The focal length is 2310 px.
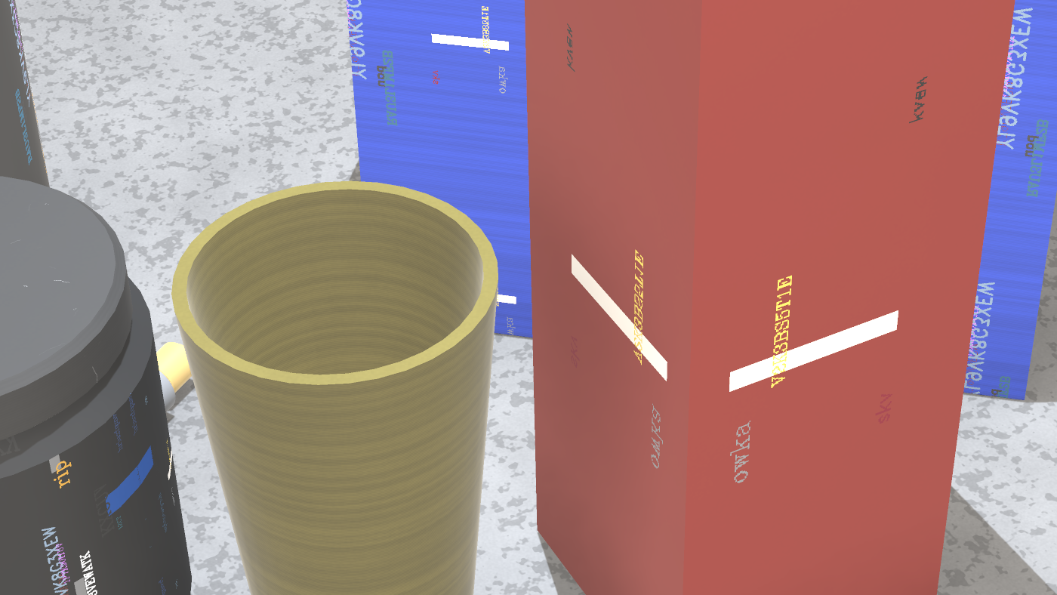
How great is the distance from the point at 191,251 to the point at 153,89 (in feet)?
0.85

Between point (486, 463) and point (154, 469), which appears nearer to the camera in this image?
point (154, 469)

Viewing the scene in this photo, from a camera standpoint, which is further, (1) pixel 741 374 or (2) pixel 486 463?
(2) pixel 486 463

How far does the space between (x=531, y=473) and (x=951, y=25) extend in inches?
7.71

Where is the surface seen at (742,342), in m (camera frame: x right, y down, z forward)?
(0.043, 0.009, 0.461)

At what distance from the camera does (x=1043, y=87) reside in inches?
21.49

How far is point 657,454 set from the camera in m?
0.49

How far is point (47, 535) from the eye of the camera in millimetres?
486

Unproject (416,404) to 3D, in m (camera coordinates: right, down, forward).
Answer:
(-0.022, 0.021, 0.458)

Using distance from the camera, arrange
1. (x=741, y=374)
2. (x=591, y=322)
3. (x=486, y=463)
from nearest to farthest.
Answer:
(x=741, y=374) < (x=591, y=322) < (x=486, y=463)

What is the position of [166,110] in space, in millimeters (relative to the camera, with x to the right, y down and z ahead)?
(-113, -58, 720)

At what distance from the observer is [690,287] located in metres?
0.45

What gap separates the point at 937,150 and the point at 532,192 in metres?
0.09

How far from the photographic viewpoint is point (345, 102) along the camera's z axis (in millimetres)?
721

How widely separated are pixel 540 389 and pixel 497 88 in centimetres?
8.5

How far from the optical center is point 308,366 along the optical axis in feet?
1.70

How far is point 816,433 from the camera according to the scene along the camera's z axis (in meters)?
0.49

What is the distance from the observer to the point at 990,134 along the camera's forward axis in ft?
1.51

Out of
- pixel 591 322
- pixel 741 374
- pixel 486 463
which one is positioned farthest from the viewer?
pixel 486 463

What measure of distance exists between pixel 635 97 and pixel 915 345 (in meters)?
0.09

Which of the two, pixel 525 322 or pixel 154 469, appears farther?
pixel 525 322

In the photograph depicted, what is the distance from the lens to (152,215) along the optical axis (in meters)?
0.68

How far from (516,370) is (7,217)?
0.16 meters
